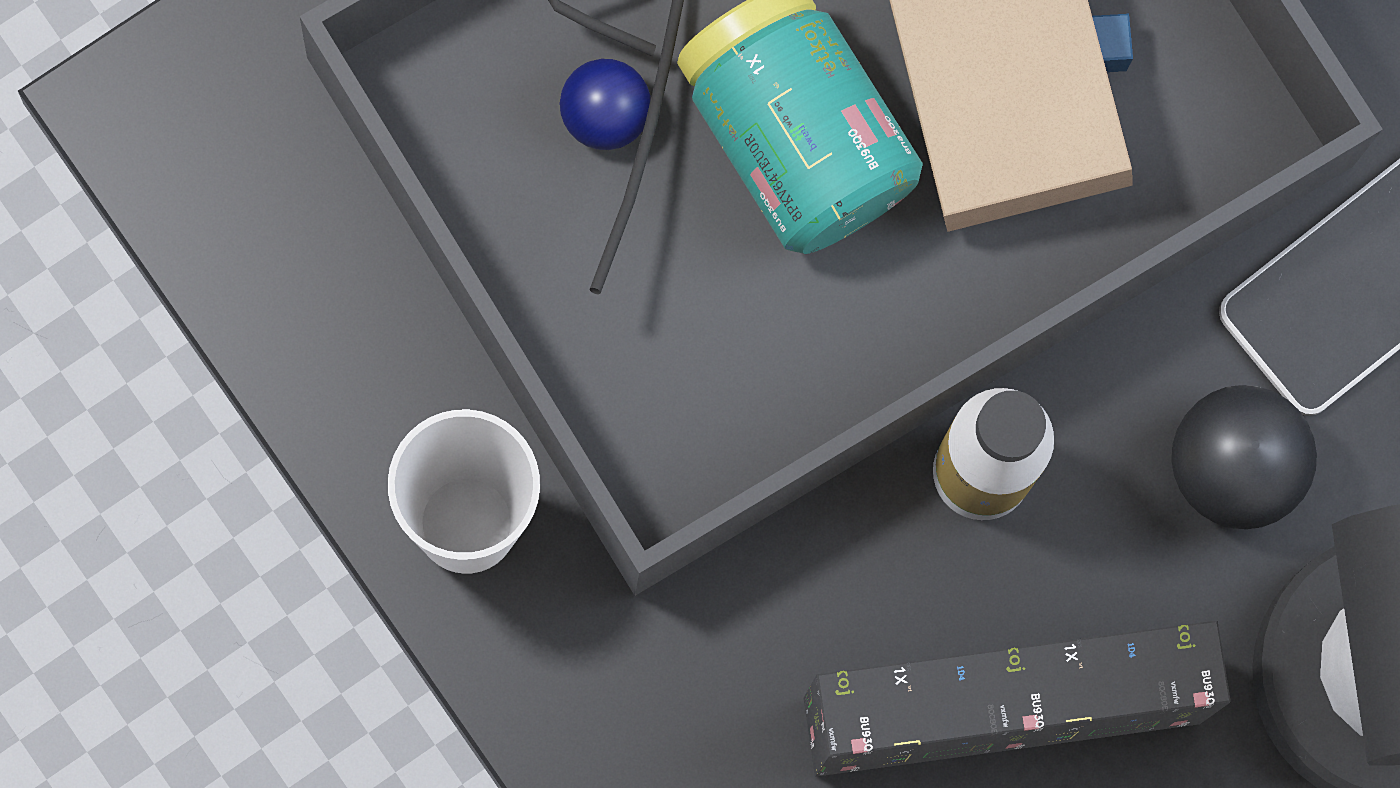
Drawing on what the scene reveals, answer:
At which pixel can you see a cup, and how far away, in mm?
(464, 488), 2073 mm

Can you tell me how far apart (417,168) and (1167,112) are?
0.357m

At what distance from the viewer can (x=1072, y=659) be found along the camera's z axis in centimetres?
197.9

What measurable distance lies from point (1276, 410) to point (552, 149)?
14.24 inches

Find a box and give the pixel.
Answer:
(1015, 698)

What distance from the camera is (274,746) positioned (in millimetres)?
2760

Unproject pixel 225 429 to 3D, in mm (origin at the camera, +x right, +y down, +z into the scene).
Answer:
(-298, 22, 2794)

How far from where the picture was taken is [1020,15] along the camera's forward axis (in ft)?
6.796

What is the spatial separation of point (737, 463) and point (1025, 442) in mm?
175

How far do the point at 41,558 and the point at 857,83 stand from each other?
2.966 feet

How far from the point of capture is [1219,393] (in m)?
2.051

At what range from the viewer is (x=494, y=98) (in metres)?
2.108

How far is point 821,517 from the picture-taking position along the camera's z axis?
2.081 m

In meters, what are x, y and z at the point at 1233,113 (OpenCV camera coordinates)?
(0.254, -0.134, 2.121)

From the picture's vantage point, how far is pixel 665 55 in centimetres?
208.9

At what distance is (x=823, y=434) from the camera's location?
208.5cm
